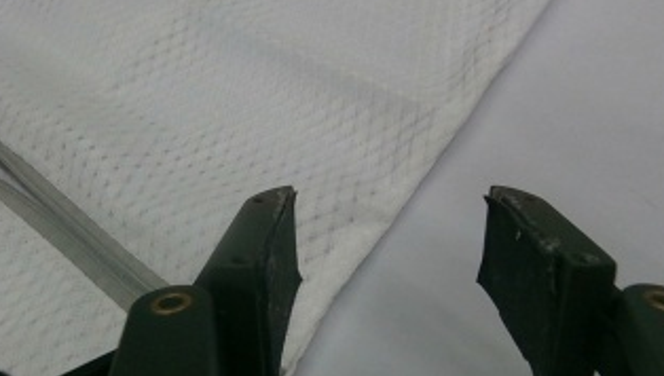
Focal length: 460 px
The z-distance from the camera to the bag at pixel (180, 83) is 21 cm.
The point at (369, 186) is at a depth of 17 cm.
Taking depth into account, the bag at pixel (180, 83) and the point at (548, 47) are 16 cm apart.
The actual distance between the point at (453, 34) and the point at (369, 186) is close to 8 cm.
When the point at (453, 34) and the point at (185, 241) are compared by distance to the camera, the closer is the point at (185, 241).
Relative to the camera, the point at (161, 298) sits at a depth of 7 cm.
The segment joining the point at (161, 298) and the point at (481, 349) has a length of 10 cm.
